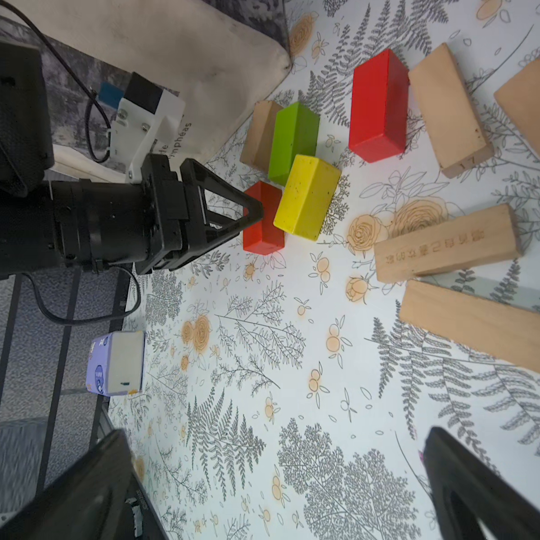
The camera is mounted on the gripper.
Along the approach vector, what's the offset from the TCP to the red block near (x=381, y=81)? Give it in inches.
7 inches
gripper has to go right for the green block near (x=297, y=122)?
yes
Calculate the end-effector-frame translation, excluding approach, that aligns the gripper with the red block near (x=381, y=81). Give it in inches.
3 inches to the right / 4 inches up
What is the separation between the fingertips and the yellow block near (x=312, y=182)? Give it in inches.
7 inches
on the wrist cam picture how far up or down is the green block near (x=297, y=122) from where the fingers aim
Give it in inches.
3 inches up
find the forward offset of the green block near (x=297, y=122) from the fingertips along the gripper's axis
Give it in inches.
9 inches
